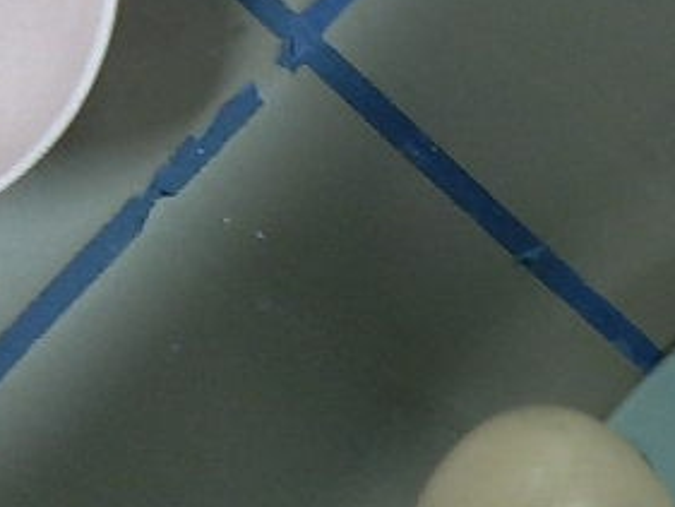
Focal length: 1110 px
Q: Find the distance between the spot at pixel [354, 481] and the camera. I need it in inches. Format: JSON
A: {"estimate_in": 14.2}
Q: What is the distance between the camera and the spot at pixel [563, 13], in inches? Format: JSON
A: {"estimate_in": 13.5}
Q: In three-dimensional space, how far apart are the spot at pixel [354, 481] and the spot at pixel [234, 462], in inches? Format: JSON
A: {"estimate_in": 1.5}
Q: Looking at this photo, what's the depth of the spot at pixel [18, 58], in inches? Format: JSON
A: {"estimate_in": 12.9}
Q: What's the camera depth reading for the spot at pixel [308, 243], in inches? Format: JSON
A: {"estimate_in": 13.8}
